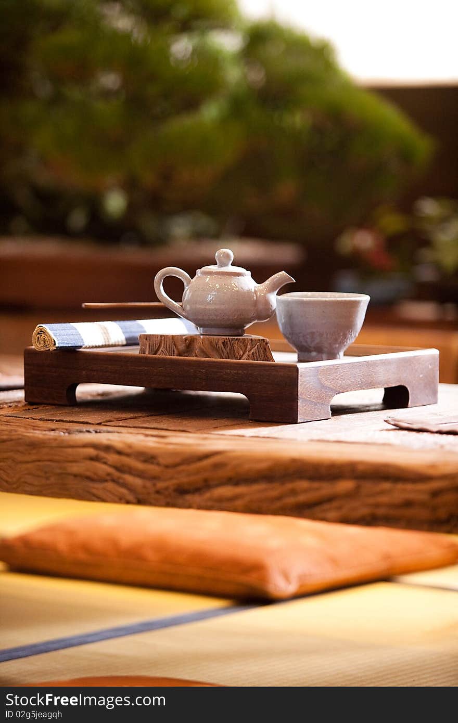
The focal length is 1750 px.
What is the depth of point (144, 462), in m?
1.419
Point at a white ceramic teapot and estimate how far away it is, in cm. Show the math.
Location: (222, 296)
Edge pixels: (155, 292), (276, 298)
Apparent span = √((276 − 155)² + (298 − 292)²) = 121 px
Physical span ≈ 11.2 cm
Distance = focal length × physical span ÷ apparent span = 1750 × 11.2 ÷ 121 = 162.0 cm
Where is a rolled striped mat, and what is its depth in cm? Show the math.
Location: (104, 333)
Edge pixels: (32, 339), (194, 325)
Apparent span = √((194 − 32)² + (339 − 325)²) = 163 px
Physical span ≈ 15.4 cm
Distance = focal length × physical span ÷ apparent span = 1750 × 15.4 ÷ 163 = 165.3 cm
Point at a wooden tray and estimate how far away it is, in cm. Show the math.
Location: (244, 376)
Edge pixels: (27, 374), (437, 383)
Apparent span = √((437 − 27)² + (383 − 374)²) = 410 px
Physical span ≈ 37.0 cm
Distance = focal length × physical span ÷ apparent span = 1750 × 37.0 ÷ 410 = 157.9 cm
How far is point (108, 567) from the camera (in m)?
1.730
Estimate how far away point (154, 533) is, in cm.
178.8
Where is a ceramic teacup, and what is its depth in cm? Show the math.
Location: (320, 322)
Edge pixels: (279, 326), (363, 318)
Apparent span = √((363 − 279)² + (326 − 318)²) = 84 px
Physical span ≈ 7.8 cm
Distance = focal length × physical span ÷ apparent span = 1750 × 7.8 ÷ 84 = 162.5 cm
